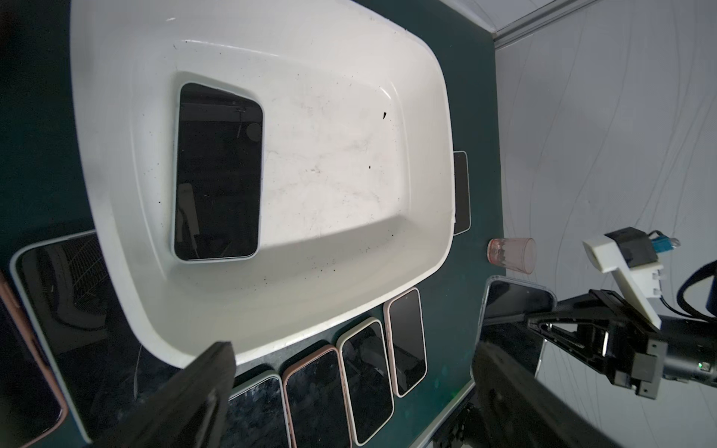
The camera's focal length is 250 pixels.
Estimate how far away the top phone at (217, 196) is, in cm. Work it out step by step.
Actual size ≈ 14.4 cm
Edges: (215, 259), (221, 90)
Size in pixels = sqrt((221 - 215)^2 + (259 - 90)^2) = 169 px
Depth = focal length * actual size / size in pixels = 250 * 14.4 / 169 = 21.3 cm
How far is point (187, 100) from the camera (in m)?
0.212
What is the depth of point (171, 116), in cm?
21.0
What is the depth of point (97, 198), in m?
0.134
